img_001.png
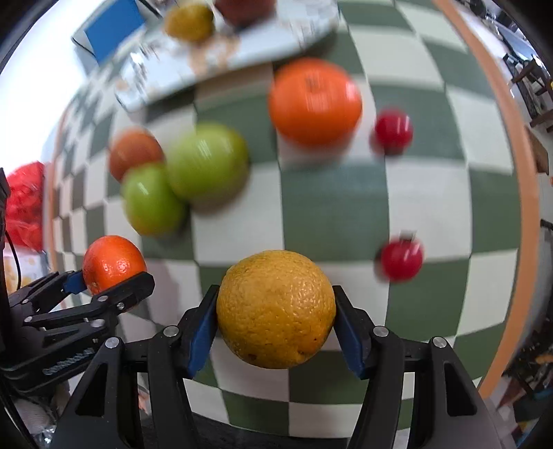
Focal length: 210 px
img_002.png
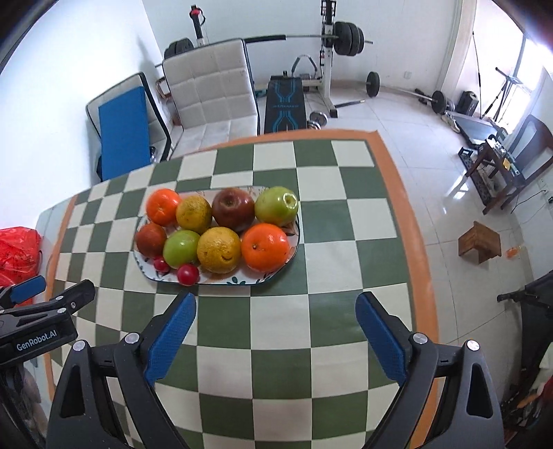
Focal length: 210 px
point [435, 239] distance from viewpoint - 100.9 cm.
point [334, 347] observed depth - 24.7 cm.
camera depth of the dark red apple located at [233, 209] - 27.7 cm.
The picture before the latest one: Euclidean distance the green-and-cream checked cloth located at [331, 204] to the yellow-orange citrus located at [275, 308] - 8.4 cm.
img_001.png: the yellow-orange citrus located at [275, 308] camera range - 8.0 cm.
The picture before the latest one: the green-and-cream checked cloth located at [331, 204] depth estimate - 13.7 cm.
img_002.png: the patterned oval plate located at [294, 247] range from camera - 28.3 cm.
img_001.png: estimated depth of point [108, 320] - 6.8 cm.
